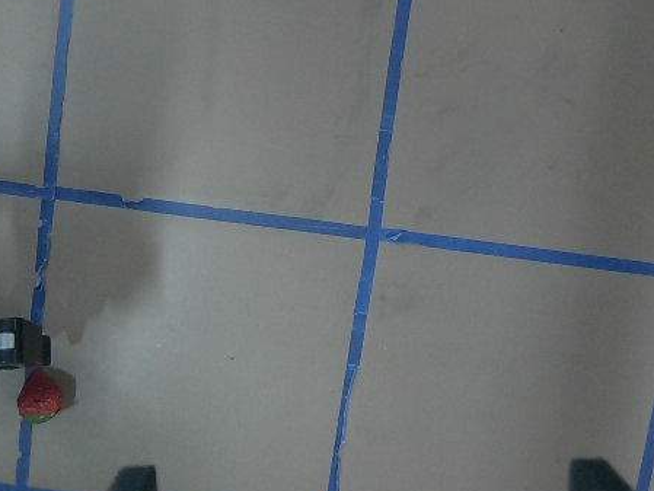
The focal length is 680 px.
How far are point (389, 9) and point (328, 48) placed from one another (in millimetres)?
52

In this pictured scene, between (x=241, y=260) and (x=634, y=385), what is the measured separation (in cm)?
31.5

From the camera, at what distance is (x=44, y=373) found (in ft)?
1.670

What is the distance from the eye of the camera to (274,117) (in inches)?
19.46

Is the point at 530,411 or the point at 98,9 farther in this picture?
the point at 530,411

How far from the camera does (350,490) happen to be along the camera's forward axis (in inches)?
20.93

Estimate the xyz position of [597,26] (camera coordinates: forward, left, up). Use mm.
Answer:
(491, -195, 158)

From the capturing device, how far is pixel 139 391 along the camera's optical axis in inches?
20.39

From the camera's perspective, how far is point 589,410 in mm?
528

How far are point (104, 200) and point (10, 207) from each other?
70 millimetres

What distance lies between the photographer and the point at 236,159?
49.8 cm

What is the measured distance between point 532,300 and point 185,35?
32.3 centimetres

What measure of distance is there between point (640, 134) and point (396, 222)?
0.189 metres

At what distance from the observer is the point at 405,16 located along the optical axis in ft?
1.598

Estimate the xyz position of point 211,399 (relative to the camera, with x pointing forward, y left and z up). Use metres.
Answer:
(0.520, 0.089, -0.119)

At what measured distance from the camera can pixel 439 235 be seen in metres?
0.508

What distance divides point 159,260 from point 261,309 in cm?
8.5

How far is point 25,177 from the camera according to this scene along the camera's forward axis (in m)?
0.496

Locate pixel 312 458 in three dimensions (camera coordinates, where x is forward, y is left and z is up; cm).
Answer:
(52.8, 1.1, -16.5)

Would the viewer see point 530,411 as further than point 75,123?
Yes
